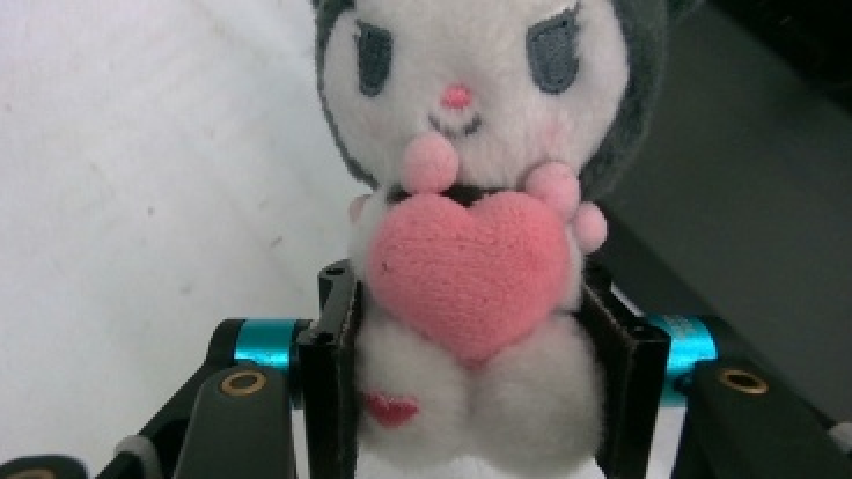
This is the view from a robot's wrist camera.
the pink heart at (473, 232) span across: 3.1 centimeters
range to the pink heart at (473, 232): 7.4 centimeters
